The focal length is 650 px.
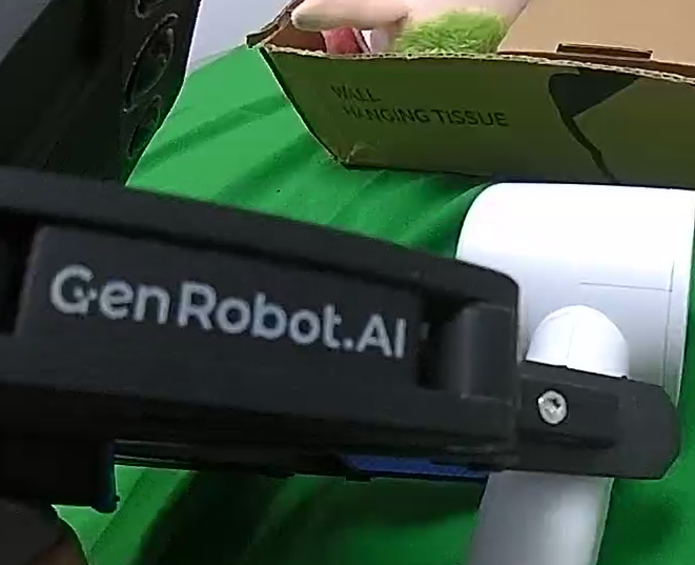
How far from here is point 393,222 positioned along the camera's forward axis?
0.263 meters

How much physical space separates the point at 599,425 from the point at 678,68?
14.6cm

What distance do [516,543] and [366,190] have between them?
0.209 m

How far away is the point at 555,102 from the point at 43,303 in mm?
203

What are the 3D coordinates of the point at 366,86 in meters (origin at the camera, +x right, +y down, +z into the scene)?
(0.005, -0.081, 0.259)

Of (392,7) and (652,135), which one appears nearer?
(652,135)

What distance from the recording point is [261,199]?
0.329 meters

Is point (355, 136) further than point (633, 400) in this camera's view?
Yes

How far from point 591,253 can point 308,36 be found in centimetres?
21.9

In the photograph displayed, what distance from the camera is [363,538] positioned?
0.511ft

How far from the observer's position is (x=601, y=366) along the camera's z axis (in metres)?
0.124

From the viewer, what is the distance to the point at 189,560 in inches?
6.62

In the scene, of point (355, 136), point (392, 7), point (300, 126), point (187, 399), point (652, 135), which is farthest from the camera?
point (300, 126)

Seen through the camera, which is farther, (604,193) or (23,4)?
(604,193)

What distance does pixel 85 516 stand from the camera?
0.195m

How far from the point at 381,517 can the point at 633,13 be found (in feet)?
0.633

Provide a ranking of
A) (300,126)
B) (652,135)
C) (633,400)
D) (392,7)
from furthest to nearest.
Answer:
(300,126) → (392,7) → (652,135) → (633,400)

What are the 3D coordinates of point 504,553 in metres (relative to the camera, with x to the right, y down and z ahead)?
(0.027, 0.048, 0.104)

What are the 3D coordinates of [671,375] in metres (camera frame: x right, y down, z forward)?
(0.069, 0.018, 0.124)

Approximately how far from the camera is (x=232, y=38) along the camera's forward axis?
191.1cm

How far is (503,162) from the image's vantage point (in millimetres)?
255

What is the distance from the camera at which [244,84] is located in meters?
0.533
